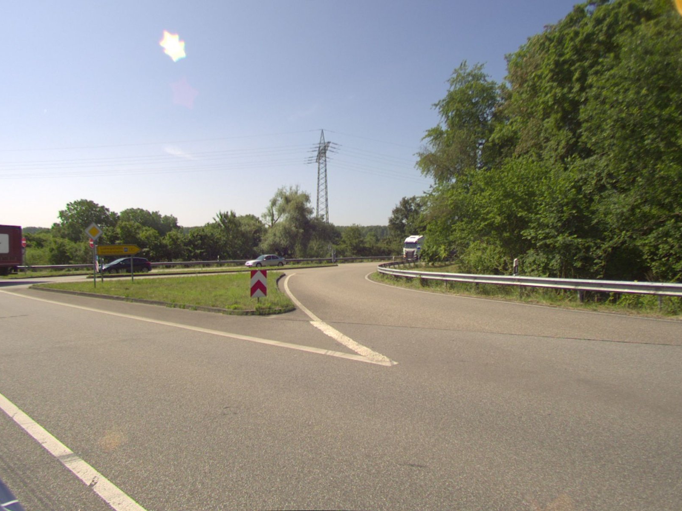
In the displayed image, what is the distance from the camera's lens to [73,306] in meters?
13.5

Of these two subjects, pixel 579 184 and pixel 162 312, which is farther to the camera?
pixel 579 184

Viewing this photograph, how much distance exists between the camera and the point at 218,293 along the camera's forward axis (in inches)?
624

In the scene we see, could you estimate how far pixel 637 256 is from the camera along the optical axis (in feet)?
59.4

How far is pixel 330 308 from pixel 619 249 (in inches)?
516

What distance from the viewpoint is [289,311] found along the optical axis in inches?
451

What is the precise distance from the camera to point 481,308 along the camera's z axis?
12.3m

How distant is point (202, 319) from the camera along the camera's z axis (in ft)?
34.0

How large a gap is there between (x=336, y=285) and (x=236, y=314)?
11712mm

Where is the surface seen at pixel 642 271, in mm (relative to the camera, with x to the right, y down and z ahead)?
(12277, 647, 18268)

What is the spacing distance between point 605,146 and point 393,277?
36.9 feet

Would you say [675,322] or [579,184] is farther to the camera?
[579,184]

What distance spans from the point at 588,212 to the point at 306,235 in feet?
160

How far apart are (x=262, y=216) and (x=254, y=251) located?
715cm

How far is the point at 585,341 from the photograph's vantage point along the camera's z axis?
25.2 feet

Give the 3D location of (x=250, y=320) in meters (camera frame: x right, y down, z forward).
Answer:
(-2.44, 1.69, 11.26)

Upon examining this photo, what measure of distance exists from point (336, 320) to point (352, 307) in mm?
2598

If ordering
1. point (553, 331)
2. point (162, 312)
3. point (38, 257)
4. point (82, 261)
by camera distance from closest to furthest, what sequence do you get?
point (553, 331), point (162, 312), point (82, 261), point (38, 257)

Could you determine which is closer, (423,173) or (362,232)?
(423,173)

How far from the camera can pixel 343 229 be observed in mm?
76321

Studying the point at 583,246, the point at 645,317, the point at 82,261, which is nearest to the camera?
the point at 645,317

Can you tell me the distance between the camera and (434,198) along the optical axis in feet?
130

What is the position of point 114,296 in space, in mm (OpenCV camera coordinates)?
(-8418, 1493, 15291)
